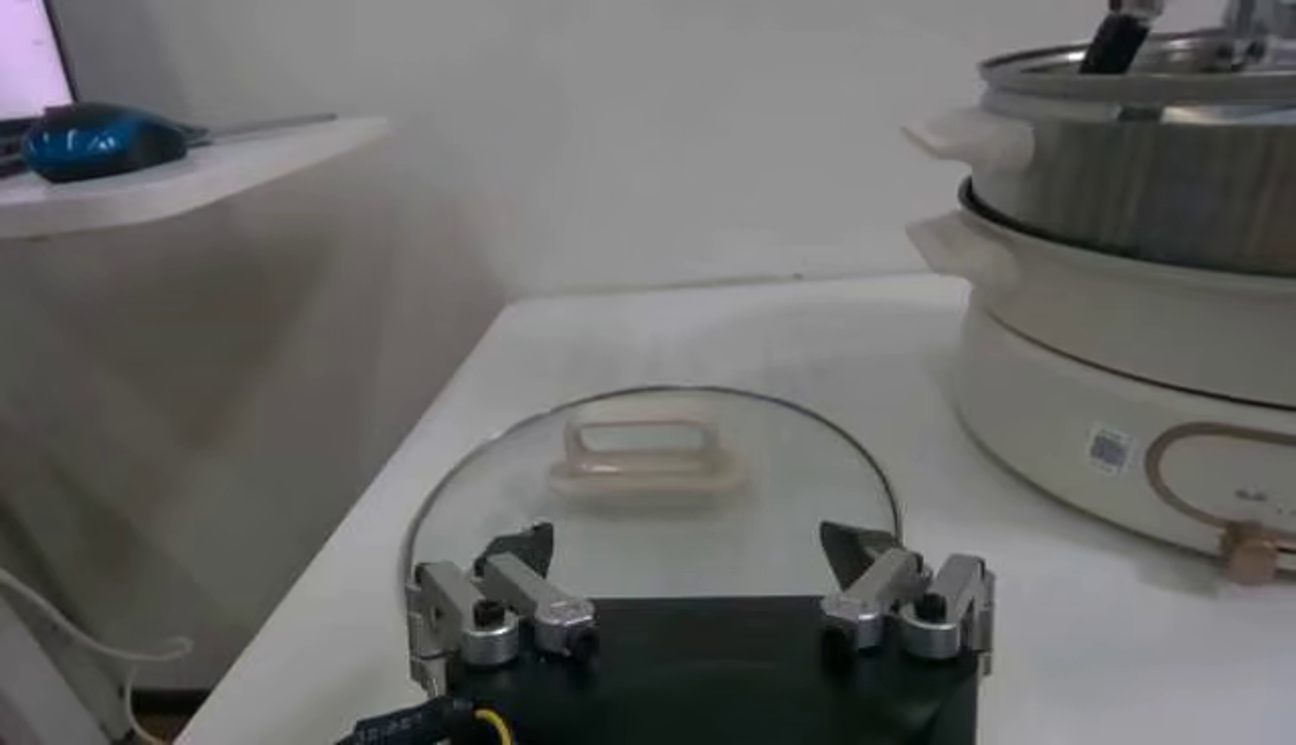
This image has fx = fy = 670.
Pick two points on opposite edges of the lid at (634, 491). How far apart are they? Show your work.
Actual span ≈ 28.6 cm
Edge pixels: (434, 491), (889, 491)
Apparent span = 889 − 434 = 455 px
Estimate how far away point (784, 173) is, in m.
0.67
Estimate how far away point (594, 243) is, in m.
0.72
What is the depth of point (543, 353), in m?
0.61
